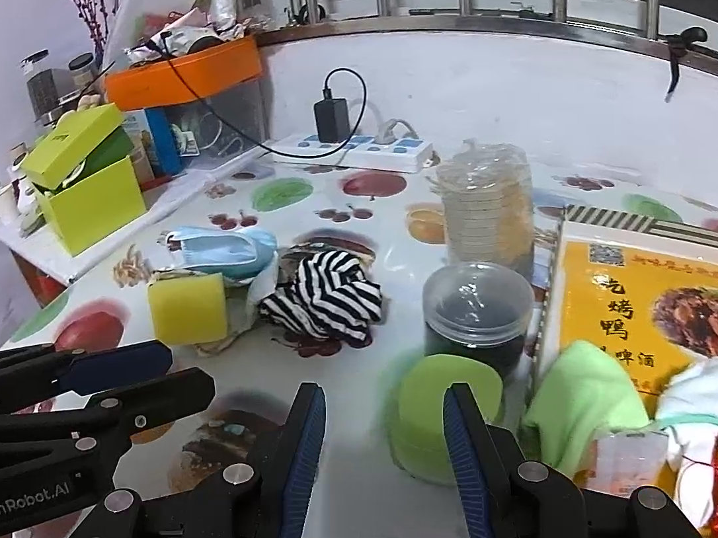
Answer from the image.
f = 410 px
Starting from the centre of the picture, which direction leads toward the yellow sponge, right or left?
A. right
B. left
B.
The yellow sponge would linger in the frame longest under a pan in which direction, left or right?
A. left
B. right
A.
